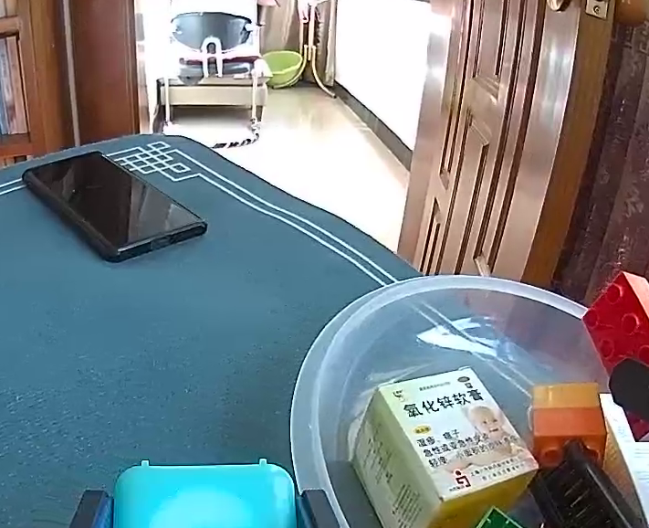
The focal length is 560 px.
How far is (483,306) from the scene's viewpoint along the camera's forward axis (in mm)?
286

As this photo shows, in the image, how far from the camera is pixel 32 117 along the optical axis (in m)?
0.968

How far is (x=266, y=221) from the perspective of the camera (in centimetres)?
40.1

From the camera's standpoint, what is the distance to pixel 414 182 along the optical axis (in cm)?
157.3

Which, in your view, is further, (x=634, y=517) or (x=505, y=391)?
(x=505, y=391)

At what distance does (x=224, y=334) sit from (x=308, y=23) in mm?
4534

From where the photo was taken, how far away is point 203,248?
354 millimetres

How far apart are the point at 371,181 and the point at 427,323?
2560 mm

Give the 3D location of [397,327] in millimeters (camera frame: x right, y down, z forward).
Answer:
(34, 28, 258)

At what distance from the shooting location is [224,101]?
125.78 inches

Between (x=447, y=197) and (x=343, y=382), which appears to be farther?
(x=447, y=197)

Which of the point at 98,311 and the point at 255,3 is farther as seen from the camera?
the point at 255,3

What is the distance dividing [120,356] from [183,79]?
304.8 cm

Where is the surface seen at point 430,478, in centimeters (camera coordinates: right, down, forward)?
(3.5, 6.4, 16.4)

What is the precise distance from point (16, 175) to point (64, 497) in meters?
0.335

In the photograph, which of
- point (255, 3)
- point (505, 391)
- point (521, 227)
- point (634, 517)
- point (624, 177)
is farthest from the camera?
point (255, 3)

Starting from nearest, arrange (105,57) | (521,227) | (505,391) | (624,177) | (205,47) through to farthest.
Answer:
(505,391)
(624,177)
(521,227)
(105,57)
(205,47)

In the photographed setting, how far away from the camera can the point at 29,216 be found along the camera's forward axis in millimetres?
369

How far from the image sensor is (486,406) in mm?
194

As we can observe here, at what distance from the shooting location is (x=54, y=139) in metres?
1.041

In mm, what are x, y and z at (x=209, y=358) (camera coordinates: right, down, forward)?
(-55, 45, 263)

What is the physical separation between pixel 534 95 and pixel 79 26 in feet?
3.058

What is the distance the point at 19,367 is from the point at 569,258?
0.721 metres
